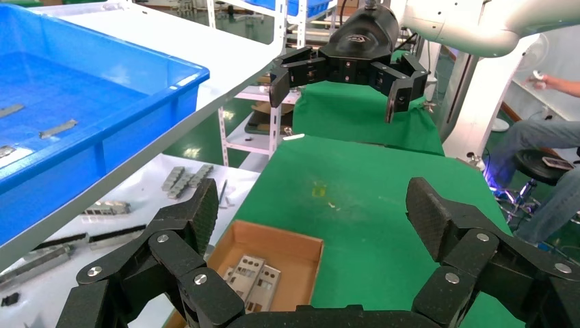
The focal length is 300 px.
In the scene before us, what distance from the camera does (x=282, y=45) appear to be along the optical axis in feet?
2.485

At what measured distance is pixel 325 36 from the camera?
2481 mm

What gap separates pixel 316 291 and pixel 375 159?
0.488 meters

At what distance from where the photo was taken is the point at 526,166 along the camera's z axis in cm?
164.6

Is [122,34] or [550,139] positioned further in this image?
[550,139]

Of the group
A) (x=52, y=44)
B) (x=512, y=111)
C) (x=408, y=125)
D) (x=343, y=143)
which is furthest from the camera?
(x=512, y=111)

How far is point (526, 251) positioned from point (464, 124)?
1969 millimetres

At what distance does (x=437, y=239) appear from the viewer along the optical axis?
0.417 ft

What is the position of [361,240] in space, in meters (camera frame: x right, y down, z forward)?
(0.149, 0.153, 0.627)

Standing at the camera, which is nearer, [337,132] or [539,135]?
[337,132]

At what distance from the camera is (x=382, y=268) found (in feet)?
1.867

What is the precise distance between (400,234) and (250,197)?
1.155ft

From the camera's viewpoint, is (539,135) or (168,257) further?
(539,135)

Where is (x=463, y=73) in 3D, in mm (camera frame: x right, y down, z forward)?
(978, -535, 1672)

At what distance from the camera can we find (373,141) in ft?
4.817

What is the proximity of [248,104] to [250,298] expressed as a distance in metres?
2.556

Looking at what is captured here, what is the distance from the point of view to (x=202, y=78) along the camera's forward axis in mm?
420

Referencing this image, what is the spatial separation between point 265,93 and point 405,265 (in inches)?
49.69

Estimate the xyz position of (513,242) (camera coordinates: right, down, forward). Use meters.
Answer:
(0.079, 0.026, 0.105)

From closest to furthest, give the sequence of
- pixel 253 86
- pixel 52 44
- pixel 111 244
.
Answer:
pixel 52 44
pixel 111 244
pixel 253 86

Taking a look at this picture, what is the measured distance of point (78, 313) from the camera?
0.078 m

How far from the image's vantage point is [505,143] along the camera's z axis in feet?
6.125

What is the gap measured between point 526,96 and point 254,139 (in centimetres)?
290.7
